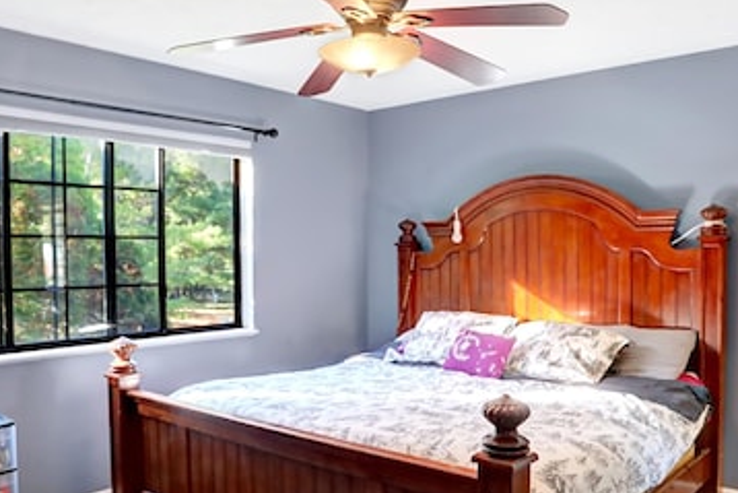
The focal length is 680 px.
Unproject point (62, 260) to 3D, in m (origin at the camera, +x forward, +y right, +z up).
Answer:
(3.61, -1.62, -0.08)

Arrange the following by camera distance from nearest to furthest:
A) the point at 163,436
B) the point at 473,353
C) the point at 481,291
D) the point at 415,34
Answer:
the point at 415,34, the point at 163,436, the point at 473,353, the point at 481,291

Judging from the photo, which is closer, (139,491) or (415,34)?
(415,34)

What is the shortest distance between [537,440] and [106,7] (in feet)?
8.41

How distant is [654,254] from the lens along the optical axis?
369cm

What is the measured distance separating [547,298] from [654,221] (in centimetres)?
77

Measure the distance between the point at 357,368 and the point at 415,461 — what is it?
174cm

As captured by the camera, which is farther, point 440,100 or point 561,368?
point 440,100

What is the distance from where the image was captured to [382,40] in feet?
7.22

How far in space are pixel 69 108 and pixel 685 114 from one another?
3285 millimetres

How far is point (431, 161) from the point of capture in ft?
15.9

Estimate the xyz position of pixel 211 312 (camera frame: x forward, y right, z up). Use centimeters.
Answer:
(433, -101, -42)

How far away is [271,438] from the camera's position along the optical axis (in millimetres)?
2551

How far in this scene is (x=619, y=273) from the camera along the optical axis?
150 inches

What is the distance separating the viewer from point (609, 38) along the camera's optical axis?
136 inches

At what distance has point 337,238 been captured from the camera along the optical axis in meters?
4.95

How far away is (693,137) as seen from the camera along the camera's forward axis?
3687 mm

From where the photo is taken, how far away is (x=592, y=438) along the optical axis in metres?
2.48

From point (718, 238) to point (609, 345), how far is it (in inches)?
31.4

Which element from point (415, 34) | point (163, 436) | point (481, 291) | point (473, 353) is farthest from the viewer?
point (481, 291)

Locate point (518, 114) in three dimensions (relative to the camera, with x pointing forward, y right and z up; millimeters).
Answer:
(4400, 975, 857)

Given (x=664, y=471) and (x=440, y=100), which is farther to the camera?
(x=440, y=100)

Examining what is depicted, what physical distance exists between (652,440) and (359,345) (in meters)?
2.77
